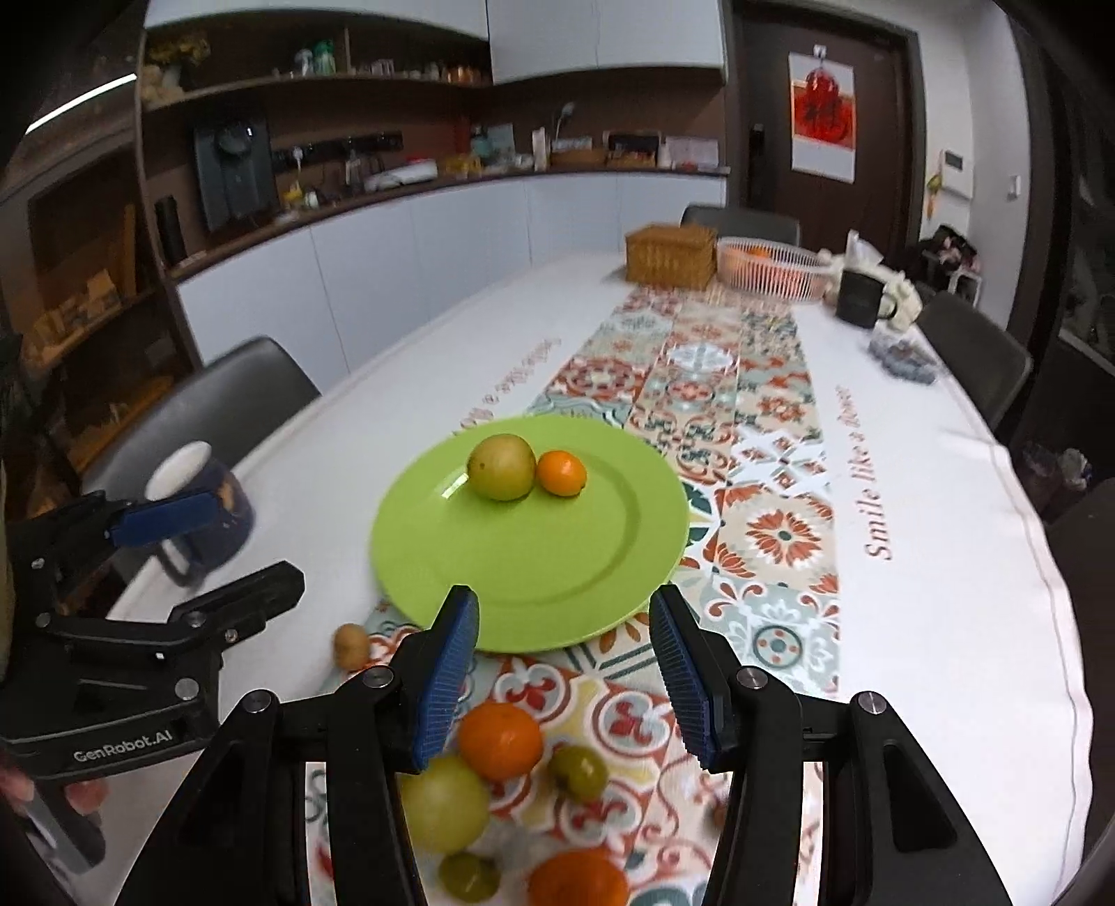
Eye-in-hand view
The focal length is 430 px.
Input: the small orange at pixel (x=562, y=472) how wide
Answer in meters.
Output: ~0.038 meters.
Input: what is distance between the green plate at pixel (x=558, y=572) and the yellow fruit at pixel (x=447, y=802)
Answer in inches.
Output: ~6.3 inches.
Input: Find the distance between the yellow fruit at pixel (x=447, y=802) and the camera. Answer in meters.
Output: ~0.131 meters.
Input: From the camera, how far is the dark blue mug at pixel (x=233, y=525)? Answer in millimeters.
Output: ~287 millimeters.
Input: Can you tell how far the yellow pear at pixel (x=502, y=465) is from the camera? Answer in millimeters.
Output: ~289 millimeters.
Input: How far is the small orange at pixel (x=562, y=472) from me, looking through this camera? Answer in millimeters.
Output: ~302 millimeters.
